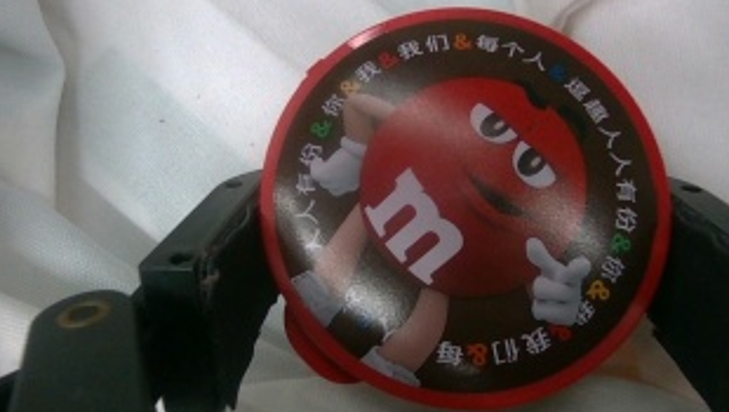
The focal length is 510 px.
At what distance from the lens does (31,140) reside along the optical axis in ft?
0.496

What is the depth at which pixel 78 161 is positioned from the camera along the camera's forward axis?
0.164 m

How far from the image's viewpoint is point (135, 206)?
0.528 ft

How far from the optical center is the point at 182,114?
165mm

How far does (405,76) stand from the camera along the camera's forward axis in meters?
0.084

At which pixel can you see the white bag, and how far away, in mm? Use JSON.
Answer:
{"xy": [81, 76], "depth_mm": 170}

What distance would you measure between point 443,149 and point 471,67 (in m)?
0.015

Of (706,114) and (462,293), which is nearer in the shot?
(462,293)

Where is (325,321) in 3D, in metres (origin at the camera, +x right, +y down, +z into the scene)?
(-0.006, 0.017, 0.079)

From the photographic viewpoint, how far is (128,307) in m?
0.069

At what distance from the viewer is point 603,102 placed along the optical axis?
3.16 inches

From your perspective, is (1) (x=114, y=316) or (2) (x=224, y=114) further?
(2) (x=224, y=114)

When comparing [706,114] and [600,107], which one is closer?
[600,107]

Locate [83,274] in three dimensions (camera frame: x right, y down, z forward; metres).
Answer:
(-0.071, 0.017, 0.136)

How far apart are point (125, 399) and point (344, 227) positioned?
3.8 centimetres

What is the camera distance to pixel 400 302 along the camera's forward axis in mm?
78

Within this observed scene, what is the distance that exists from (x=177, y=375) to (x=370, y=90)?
5.2 cm

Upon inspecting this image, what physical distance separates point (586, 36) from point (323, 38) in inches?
3.37

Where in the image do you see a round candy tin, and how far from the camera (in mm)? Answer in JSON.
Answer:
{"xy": [466, 208], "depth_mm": 80}
